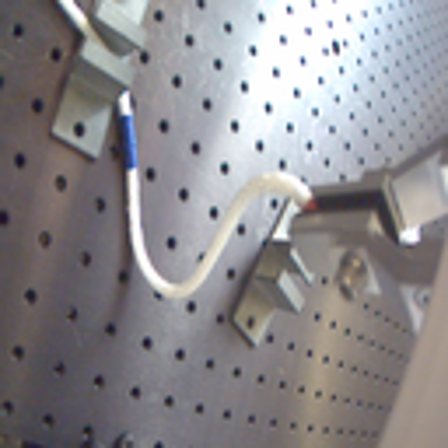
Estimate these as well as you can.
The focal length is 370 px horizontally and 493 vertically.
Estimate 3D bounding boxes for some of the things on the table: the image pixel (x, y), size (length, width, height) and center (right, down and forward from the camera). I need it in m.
1. gray metal bracket: [281, 281], [0.073, 0.055, 0.029], [0.040, 0.030, 0.260] m

